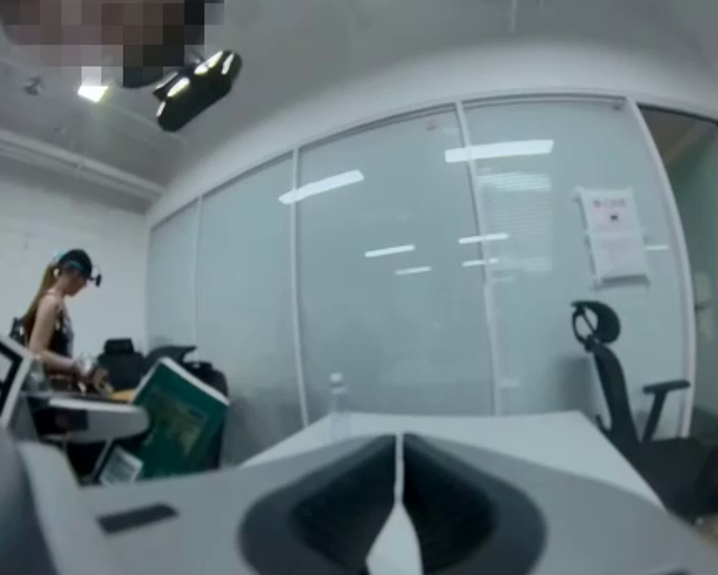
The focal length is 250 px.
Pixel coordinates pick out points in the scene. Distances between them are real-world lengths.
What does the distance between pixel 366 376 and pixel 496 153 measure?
1378 mm

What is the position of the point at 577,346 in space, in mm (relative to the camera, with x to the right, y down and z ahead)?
(990, 253, 850)

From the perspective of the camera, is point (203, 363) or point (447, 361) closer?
point (203, 363)

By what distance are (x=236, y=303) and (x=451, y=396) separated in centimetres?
153.9

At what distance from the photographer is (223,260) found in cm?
186.4

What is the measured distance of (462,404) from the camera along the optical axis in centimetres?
103.9

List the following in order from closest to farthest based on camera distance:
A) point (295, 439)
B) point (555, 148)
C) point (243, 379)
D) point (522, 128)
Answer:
point (295, 439) → point (555, 148) → point (522, 128) → point (243, 379)

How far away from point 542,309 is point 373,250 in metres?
0.904

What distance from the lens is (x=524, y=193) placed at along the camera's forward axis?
104.1cm

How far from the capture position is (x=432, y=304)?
3.829 ft

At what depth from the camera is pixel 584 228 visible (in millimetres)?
897

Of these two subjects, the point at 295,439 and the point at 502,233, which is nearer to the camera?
the point at 295,439

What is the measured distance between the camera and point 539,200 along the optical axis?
1.007 metres

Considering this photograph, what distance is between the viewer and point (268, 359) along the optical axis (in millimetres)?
1562

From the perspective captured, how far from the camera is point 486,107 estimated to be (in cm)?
117.5

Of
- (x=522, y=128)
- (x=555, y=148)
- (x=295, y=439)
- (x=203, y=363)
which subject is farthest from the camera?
(x=522, y=128)

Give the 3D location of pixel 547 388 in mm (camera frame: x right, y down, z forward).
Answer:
(859, 455, 882)

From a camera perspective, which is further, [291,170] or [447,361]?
[291,170]

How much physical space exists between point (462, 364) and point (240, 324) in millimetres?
1481

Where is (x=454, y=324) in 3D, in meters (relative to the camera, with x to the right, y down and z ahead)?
(0.452, 0.175, 1.110)

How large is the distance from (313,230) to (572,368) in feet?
5.209

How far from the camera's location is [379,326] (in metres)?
1.268

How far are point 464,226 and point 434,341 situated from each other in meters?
0.589
